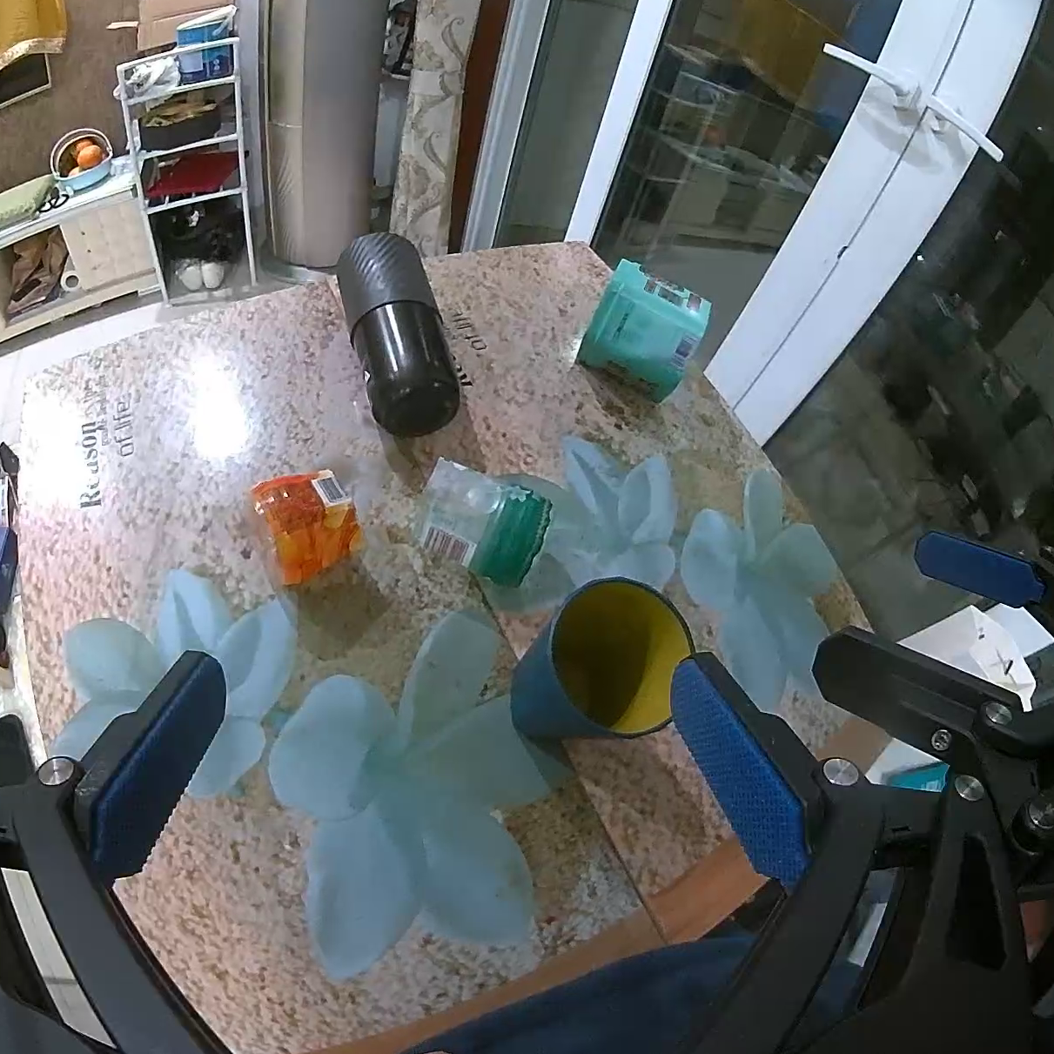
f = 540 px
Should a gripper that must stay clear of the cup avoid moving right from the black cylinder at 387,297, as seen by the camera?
Yes
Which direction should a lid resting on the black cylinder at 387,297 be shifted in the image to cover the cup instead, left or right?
Right
